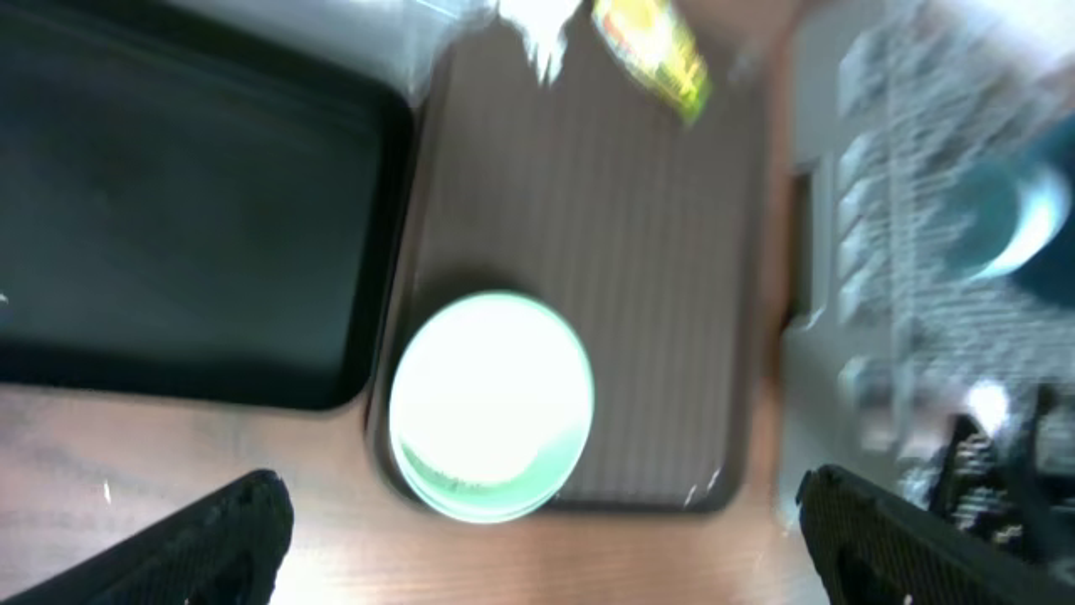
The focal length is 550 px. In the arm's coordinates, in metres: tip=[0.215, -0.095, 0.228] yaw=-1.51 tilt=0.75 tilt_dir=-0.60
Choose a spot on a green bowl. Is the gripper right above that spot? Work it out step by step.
Green bowl: at (491, 409)
Going straight down, the gripper lands at: (330, 403)
Gap right in the picture ~ 0.093 m
Gap up in the picture ~ -0.005 m
Picture right, in the arm's axes = (cos(yaw), sin(yaw)) = (cos(-1.51), sin(-1.51)) = (0.061, -0.998)
Picture up, in the arm's axes = (-sin(yaw), cos(yaw)) = (0.998, 0.061)
Move = gap right * picture right + gap up * picture up = 0.093 * (0.061, -0.998) + (-0.005) * (0.998, 0.061) = (0.001, -0.093) m
New position = tip + move = (0.215, -0.095) + (0.001, -0.093) = (0.216, -0.188) m
Distance to move = sqrt(0.001**2 + (-0.093)**2) = 0.093 m
Lined up (within 0.02 m)? 0.093 >= 0.02, so no
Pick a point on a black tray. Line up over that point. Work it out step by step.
Black tray: at (207, 152)
Going straight down, the gripper lands at: (330, 403)
Gap right in the picture ~ -0.068 m
Gap up in the picture ~ 0.133 m
Picture right, in the arm's axes = (cos(yaw), sin(yaw)) = (cos(-1.51), sin(-1.51)) = (0.061, -0.998)
Picture up, in the arm's axes = (-sin(yaw), cos(yaw)) = (0.998, 0.061)
Move = gap right * picture right + gap up * picture up = -0.068 * (0.061, -0.998) + 0.133 * (0.998, 0.061) = (0.129, 0.076) m
New position = tip + move = (0.215, -0.095) + (0.129, 0.076) = (0.344, -0.019) m
Distance to move = sqrt(0.129**2 + 0.076**2) = 0.150 m
Already lined up (within 0.02 m)? 0.150 >= 0.02, so no
